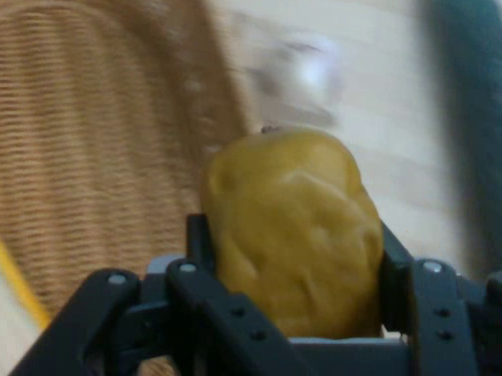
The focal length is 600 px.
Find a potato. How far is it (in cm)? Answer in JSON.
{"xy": [295, 226], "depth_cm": 15.6}
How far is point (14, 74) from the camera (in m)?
0.41
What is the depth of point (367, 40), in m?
0.40
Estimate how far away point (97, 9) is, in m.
0.41
